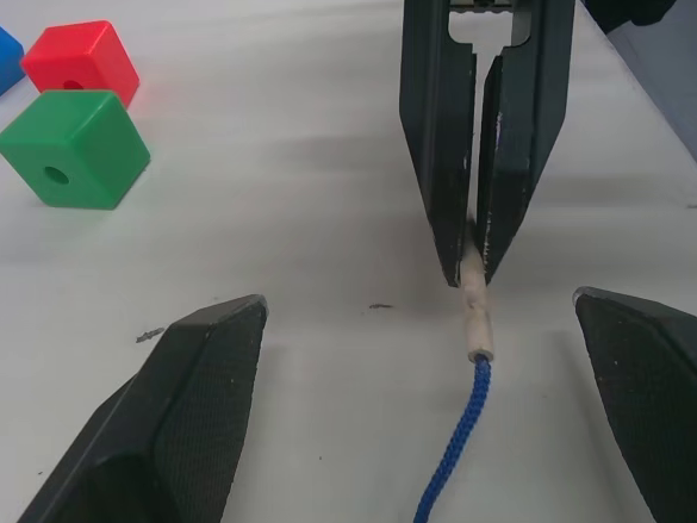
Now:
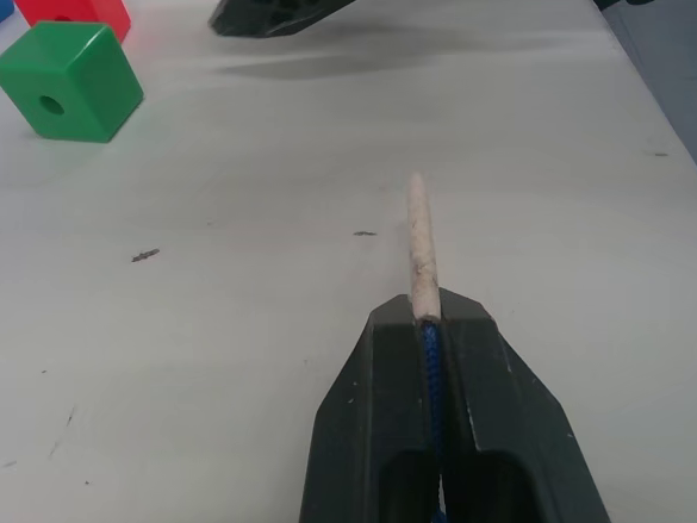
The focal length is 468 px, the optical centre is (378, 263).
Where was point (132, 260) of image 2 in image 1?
[136, 340]
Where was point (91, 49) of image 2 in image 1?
[96, 119]
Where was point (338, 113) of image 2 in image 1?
[349, 172]
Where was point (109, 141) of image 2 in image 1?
[114, 207]
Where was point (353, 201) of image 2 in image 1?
[367, 270]
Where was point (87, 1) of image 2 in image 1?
[95, 66]
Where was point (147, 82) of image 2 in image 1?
[154, 143]
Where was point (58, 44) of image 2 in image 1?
[63, 115]
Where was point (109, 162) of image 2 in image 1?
[113, 230]
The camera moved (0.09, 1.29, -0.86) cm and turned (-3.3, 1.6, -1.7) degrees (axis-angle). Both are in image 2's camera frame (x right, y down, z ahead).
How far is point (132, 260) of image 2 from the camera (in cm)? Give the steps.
Match in image 1: (136, 340)
Lens distortion: small
With the camera's turn undone = (136, 340) rotated by (3.3, -1.6, 1.7) degrees = (119, 306)
Shift in y = 306 - 260 = 46 px
Pixels from centre = 306 - 263 = 43 px
Depth = (focal length * move down - pixels from centre * move ahead) / shift = (468 * 1.29 - 43 * (-0.86)) / 46 = (603.72 - (-36.98)) / 46 = 640.7 / 46 = 13.9 cm
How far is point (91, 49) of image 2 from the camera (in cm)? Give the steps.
Match in image 1: (96, 119)
Lens distortion: small
With the camera's turn undone = (96, 119) rotated by (3.3, -1.6, 1.7) degrees = (77, 77)
Shift in y = 77 - 49 = 28 px
Pixels from centre = 77 - 263 = -186 px
Depth = (focal length * move down - pixels from centre * move ahead) / shift = (468 * 1.29 - (-186) * (-0.86)) / 28 = (603.72 - 159.96) / 28 = 443.76 / 28 = 15.8 cm
